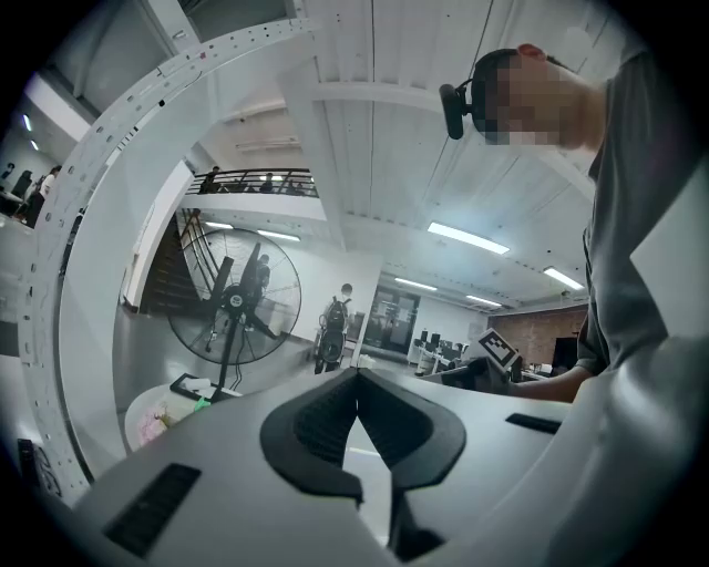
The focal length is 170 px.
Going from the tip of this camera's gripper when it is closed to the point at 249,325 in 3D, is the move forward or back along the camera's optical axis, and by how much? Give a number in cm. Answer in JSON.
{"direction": "forward", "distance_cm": 76.8}

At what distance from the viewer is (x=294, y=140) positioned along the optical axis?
3148 mm

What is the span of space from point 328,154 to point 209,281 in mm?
1775

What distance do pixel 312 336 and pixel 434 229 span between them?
305.8cm

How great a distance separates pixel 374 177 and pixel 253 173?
3588 millimetres

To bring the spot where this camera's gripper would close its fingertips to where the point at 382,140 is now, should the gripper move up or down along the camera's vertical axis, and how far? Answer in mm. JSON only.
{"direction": "up", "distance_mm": 1531}

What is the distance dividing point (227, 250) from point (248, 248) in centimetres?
11.5

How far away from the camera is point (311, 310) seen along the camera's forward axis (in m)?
3.605

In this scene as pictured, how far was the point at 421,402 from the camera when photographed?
2.42 inches

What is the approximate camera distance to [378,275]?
374.9 cm

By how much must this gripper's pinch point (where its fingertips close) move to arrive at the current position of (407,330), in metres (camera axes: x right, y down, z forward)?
(1.624, 1.331, 4.710)

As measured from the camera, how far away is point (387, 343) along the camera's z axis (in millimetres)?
4776

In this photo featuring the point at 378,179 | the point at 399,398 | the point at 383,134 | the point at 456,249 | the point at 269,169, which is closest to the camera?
the point at 399,398

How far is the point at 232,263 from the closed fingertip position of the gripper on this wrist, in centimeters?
96.0

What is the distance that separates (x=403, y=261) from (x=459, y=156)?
114.11 inches

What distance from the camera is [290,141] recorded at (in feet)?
10.486

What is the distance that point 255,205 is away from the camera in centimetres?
306.8

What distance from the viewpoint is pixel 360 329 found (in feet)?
11.561

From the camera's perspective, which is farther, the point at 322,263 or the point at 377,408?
the point at 322,263

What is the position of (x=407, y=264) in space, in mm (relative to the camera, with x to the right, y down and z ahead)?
(1391, -531, 4168)

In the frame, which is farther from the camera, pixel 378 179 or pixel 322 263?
pixel 322 263

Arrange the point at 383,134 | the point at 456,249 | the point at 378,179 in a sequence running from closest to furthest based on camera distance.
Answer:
1. the point at 383,134
2. the point at 378,179
3. the point at 456,249

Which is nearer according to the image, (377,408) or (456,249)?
(377,408)

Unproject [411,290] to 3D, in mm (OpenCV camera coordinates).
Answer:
(1804, 184, 4992)

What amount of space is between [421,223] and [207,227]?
534.4 cm

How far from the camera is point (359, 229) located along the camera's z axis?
3246 mm

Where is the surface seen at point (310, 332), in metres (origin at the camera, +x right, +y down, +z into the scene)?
(-0.918, 1.049, 3.513)
